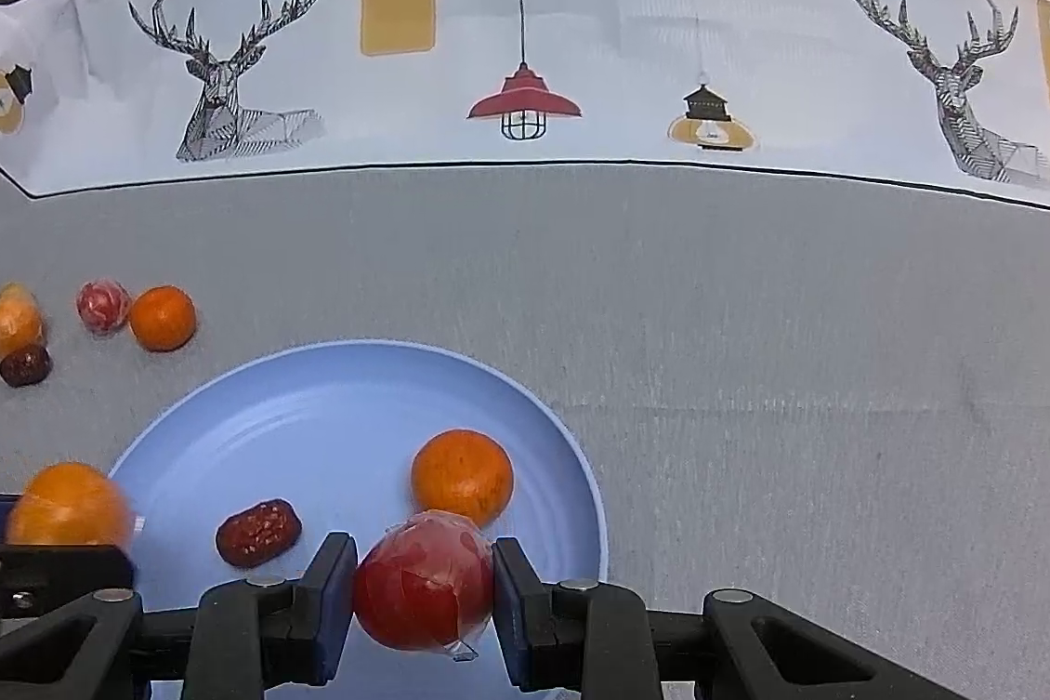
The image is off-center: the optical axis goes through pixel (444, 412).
Give the 3D coordinates of the red date relative to the camera origin, in mm, with the axis convention x right, y down, z forward. (-63, 53, 255)
Assuming the axes x right, y down, z forward, what is the location of the tangerine in mm relative to the camera? (14, 30, 251)
